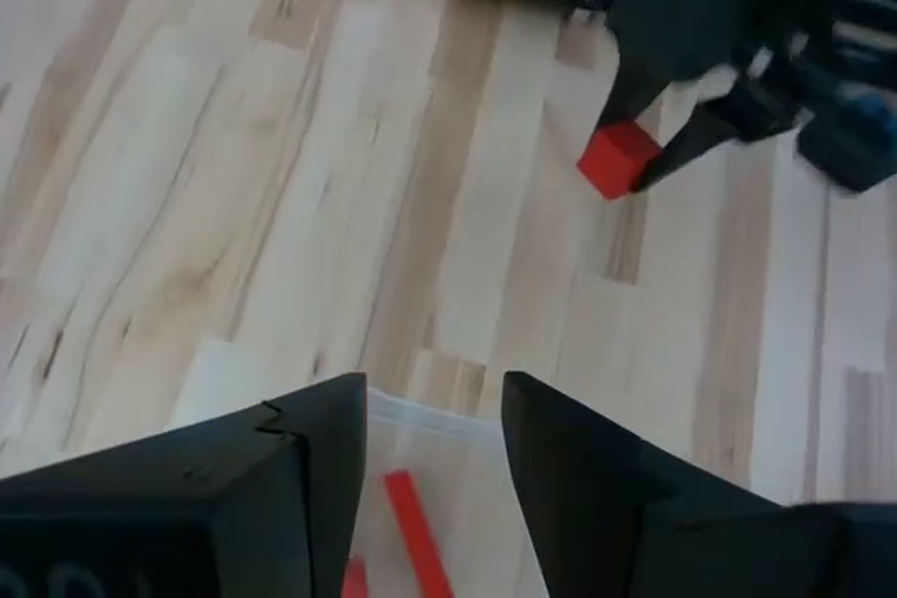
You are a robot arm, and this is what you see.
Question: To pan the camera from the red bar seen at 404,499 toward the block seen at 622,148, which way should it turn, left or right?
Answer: right

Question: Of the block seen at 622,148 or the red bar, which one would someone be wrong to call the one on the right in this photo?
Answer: the red bar

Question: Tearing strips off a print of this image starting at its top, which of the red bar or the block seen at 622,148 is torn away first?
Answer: the block

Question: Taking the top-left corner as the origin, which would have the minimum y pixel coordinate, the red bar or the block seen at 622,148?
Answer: the block

